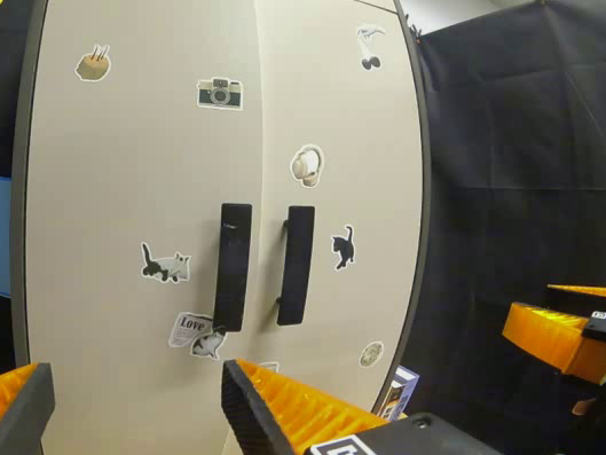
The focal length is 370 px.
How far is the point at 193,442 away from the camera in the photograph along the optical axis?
0.408 metres

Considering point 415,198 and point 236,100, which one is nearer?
point 236,100

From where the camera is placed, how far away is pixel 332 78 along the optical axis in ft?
1.406

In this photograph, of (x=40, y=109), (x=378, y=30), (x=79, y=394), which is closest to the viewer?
(x=40, y=109)

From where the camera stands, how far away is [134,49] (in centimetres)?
32.6

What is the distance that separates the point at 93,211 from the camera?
0.323m

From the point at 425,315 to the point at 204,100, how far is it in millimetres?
1016

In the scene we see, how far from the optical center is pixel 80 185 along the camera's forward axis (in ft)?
1.029

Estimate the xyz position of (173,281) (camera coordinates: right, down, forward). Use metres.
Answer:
(-0.135, 0.067, 0.370)

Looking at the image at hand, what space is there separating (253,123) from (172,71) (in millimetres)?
111

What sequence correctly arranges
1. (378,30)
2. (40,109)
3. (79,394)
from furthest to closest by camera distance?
(378,30)
(79,394)
(40,109)

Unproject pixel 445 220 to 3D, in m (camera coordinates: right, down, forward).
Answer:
(0.468, -0.012, 1.119)

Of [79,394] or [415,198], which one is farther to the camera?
[415,198]

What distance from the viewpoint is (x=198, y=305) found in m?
0.386

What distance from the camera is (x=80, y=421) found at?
339 millimetres

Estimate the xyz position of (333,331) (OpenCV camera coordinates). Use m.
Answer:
(0.049, 0.147, 0.455)

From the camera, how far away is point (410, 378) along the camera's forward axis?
53.1 centimetres

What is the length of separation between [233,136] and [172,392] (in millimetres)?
347

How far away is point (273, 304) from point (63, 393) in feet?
0.909

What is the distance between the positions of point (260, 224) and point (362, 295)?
0.176 m

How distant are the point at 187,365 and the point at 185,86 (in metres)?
0.360

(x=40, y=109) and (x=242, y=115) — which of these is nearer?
(x=40, y=109)

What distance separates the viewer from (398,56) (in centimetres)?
46.9
